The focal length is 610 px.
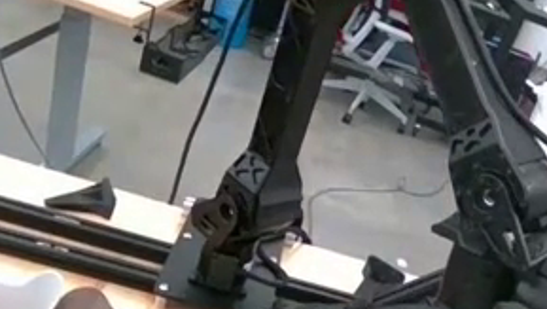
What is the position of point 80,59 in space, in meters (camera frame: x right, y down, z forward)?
(-0.647, -0.314, 2.250)

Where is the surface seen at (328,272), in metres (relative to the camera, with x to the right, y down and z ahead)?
(0.073, 0.155, 0.796)

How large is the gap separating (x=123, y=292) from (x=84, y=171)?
1.955m

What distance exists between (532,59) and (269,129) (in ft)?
12.050

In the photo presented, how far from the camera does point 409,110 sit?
4037 millimetres

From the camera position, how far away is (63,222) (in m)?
0.716

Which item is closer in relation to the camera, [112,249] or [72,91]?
[112,249]

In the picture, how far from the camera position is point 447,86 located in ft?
1.505

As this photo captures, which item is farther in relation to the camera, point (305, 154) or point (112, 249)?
point (305, 154)

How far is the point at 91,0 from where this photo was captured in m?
1.847

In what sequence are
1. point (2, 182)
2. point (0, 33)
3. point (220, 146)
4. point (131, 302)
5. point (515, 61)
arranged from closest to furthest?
point (131, 302), point (2, 182), point (220, 146), point (0, 33), point (515, 61)

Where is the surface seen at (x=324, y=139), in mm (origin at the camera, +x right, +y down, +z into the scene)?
(302, -82, 3543)

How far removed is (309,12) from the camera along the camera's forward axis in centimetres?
54.6

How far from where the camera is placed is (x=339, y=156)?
11.106 feet

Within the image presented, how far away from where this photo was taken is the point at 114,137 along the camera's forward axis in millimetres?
2834

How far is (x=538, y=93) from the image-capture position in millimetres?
3689

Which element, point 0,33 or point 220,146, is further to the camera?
point 0,33

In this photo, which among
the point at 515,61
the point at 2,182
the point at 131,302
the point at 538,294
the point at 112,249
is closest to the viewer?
the point at 538,294

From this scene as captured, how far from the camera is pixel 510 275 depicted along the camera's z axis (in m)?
0.427

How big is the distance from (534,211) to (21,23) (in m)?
3.640

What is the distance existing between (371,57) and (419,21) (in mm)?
3610

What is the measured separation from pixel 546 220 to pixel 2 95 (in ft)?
9.368

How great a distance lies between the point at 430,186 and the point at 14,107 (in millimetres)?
2095
